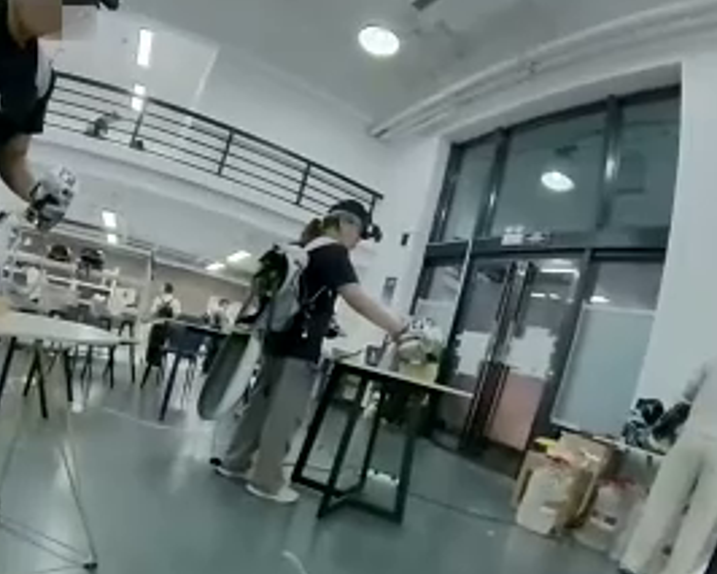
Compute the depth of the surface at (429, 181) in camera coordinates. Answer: 6311 millimeters.
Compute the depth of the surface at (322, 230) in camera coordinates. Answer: 2022 millimeters.
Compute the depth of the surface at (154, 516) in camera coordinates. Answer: 1217 millimeters.
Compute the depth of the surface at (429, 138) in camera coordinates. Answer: 6657 millimeters.
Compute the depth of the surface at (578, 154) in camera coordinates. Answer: 4802 millimeters.
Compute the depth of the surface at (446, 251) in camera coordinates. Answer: 5941 millimeters.
